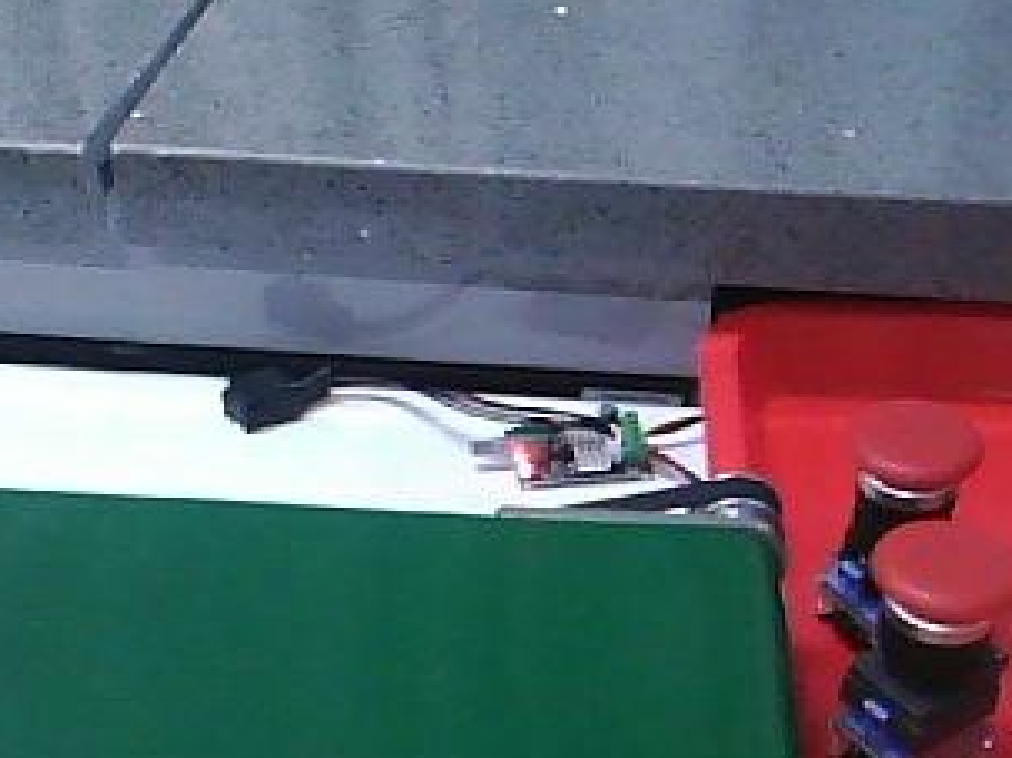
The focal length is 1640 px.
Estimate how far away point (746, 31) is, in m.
0.68
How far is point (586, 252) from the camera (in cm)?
58.5
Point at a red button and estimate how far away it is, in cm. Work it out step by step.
Location: (923, 449)
Endpoints: (856, 447), (983, 447)
Size in pixels = 983 - 856 = 127 px
True size ≈ 3.5 cm
Depth = focal length · true size / size in pixels = 1640 · 3.5 / 127 = 45.2 cm
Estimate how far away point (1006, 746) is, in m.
0.47
